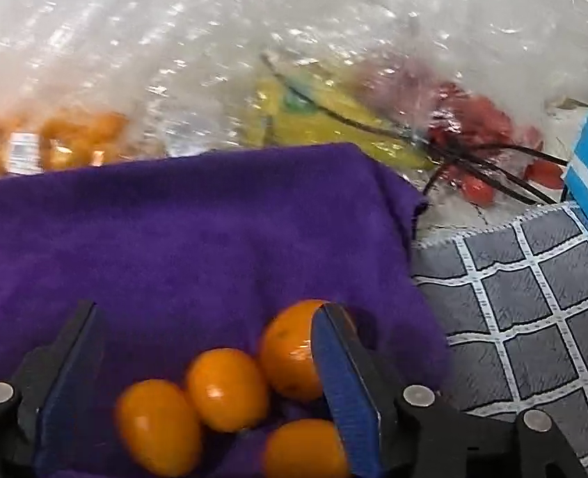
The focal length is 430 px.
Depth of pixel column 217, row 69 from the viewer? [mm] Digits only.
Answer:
290
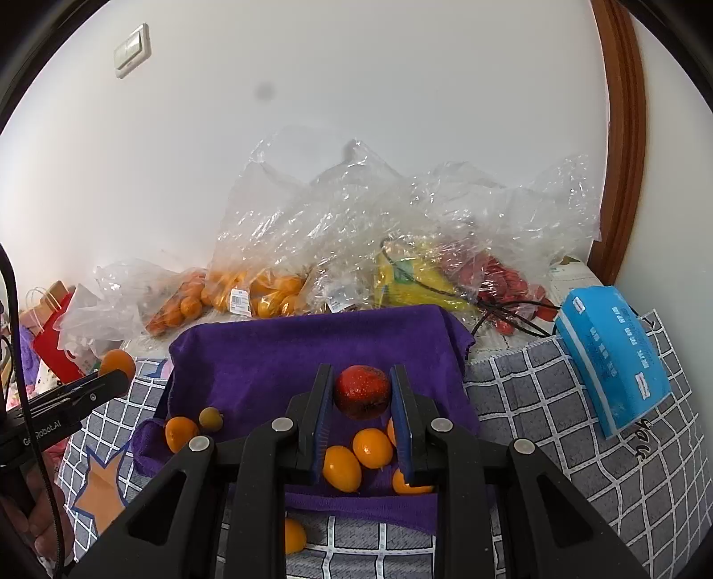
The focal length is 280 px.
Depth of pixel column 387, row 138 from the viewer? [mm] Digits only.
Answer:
320
